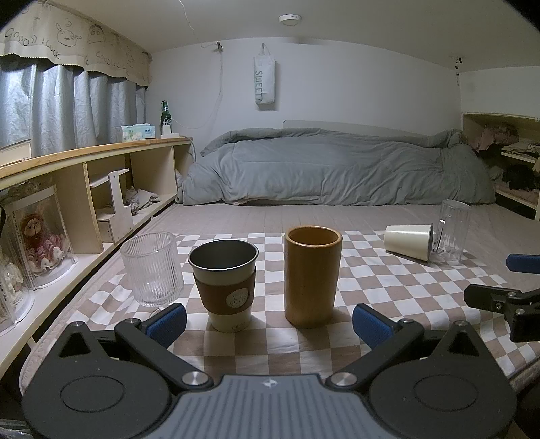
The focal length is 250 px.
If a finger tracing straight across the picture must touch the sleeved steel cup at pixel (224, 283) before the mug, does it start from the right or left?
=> left
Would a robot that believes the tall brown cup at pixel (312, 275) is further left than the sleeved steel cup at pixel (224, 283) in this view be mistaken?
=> yes
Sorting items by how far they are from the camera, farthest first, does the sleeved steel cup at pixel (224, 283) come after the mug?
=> yes
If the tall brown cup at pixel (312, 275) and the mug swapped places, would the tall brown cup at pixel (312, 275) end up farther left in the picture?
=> no
